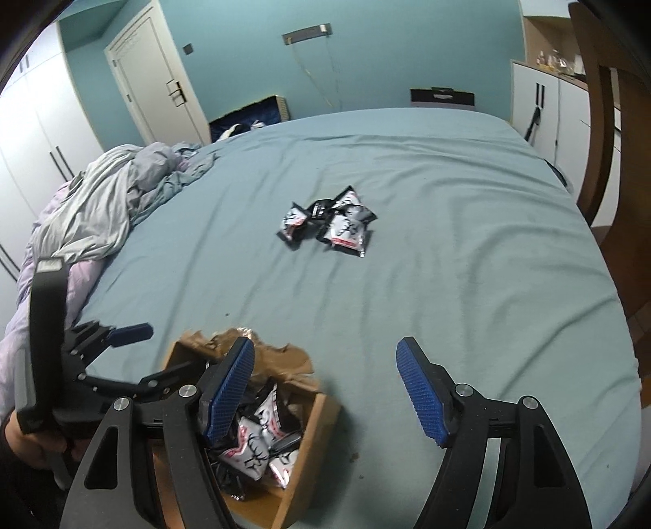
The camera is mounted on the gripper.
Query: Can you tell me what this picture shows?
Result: A gripper with blue pads is held over a bed with a pale green sheet, where some small wrapped packets lie loose and others sit in an open box.
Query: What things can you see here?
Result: Bed, small packets, box, gripper, door, cabinets, chair
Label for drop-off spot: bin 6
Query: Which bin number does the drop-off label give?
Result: The label gives bin 6.
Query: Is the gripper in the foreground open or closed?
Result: Open
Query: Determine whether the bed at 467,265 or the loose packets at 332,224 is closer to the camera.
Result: bed
